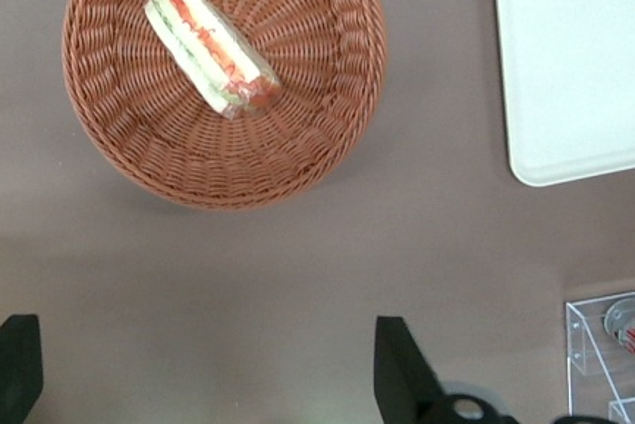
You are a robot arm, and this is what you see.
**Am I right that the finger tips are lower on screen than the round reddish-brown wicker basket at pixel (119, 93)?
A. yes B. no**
A

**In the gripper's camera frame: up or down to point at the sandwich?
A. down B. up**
B

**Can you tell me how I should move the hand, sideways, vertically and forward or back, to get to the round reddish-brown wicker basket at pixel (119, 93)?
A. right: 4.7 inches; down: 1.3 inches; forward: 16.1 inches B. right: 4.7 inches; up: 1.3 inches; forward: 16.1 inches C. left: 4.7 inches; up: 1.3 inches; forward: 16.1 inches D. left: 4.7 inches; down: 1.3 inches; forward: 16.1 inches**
C

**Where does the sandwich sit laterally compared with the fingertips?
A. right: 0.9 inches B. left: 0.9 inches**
B

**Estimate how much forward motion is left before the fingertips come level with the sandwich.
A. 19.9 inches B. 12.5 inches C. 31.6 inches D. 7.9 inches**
B

